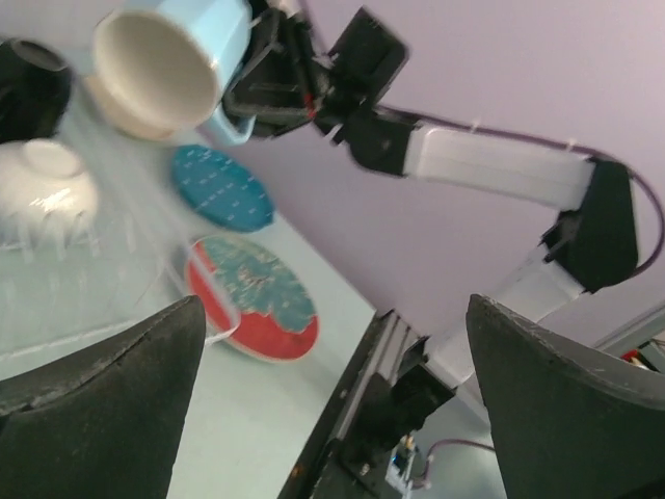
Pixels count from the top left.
**Question:** Tell me the sideways distance I'd have to cover to line up with the rack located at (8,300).
**Answer:** left: 303 mm

**Question:** Distance the end effector must still advance to come level with the light-blue cup?
**Answer:** ~203 mm

**Question:** In order to align with the light-blue cup, should the arm translate left or right?
**Answer:** left

**Question:** The gripper must shift which way to line up with the white bowl located at (30,191), left or right?
**Answer:** left

